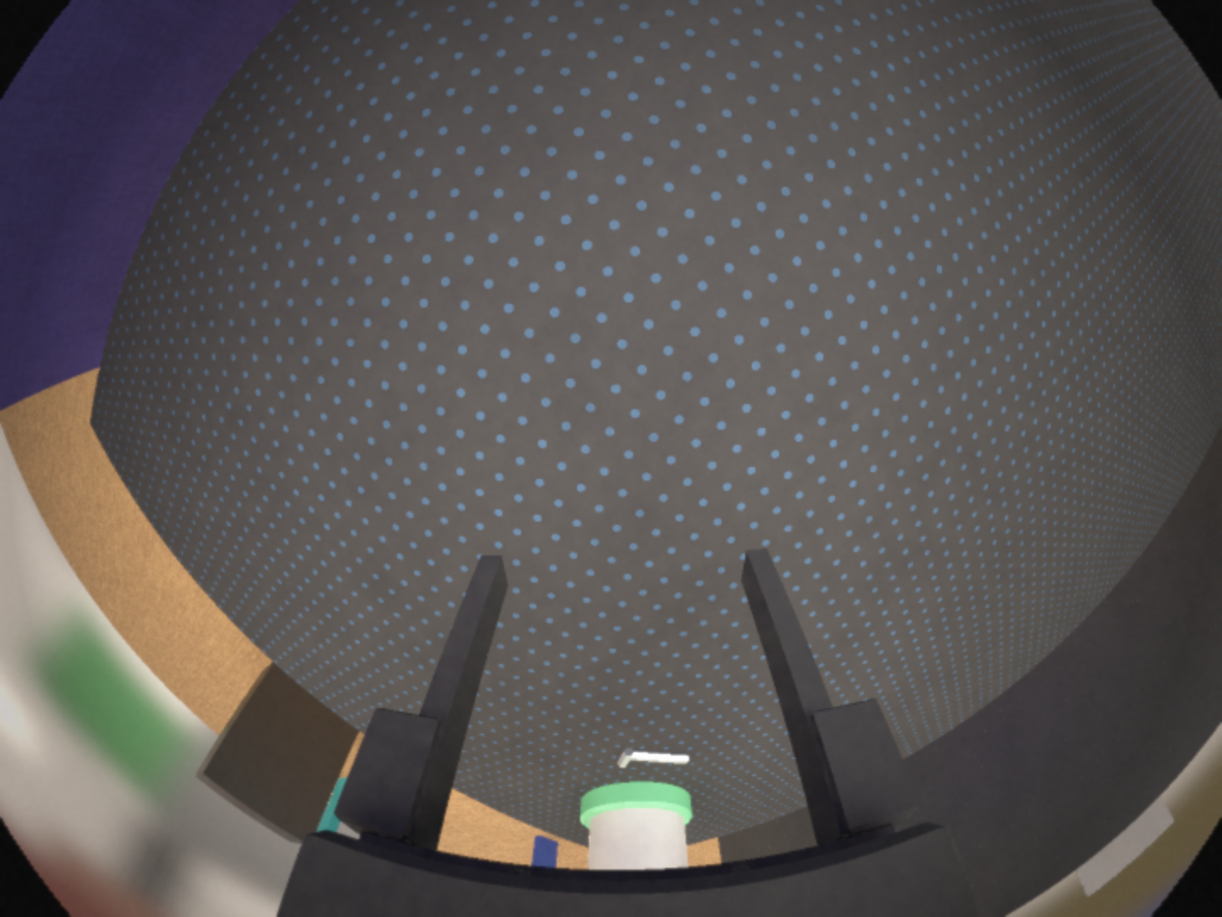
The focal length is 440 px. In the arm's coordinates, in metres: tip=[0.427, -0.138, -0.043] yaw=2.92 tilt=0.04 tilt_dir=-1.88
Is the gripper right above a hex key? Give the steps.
Hex key: pixel (650, 756)
Spot straight below the gripper: (623, 525)
Gap right in the image ≈ 0.014 m
Gap up in the image ≈ -0.181 m
Image right, in the arm's axes = (cos(yaw), sin(yaw)) = (cos(2.92), sin(2.92)) = (-0.976, 0.220)
Image up, in the arm's axes = (-sin(yaw), cos(yaw)) = (-0.220, -0.976)
Move = gap right × image right + gap up × image up = 0.014 × (-0.976, 0.220) + (-0.181) × (-0.220, -0.976) = (0.026, 0.180) m
Target = tip + move = (0.427, -0.138) + (0.026, 0.180) = (0.453, 0.042) m
Length of the move = √(0.026² + 0.180²) = 0.182 m
Lined up (within 0.02 m)? 0.182 ≥ 0.02, so no
